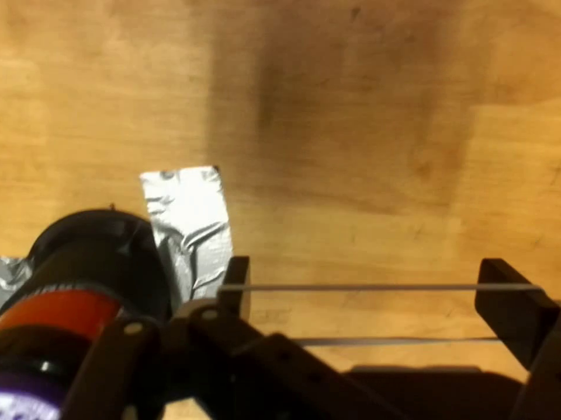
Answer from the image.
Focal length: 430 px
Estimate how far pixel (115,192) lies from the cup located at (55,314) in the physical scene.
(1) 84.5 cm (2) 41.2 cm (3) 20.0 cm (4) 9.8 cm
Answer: (4) 9.8 cm
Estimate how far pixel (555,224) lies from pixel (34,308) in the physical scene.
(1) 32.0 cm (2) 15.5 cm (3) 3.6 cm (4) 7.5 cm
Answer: (1) 32.0 cm
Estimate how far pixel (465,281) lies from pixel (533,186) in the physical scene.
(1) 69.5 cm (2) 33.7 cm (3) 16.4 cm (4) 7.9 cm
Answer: (4) 7.9 cm
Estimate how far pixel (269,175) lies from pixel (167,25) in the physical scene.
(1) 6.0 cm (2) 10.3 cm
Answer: (2) 10.3 cm
